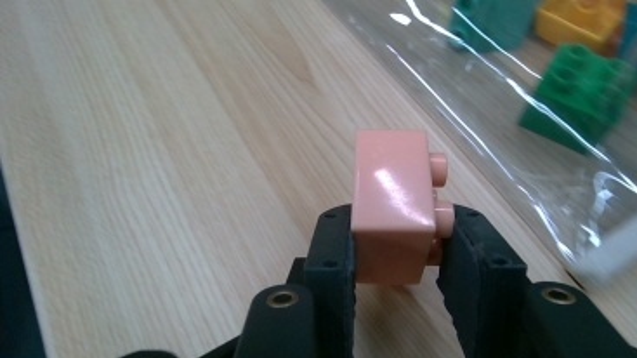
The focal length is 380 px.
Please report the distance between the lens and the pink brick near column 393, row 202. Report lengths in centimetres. 8.5 cm or so.
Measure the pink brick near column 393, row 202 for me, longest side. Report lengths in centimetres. 3.8 cm.
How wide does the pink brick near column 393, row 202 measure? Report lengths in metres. 0.024 m wide.
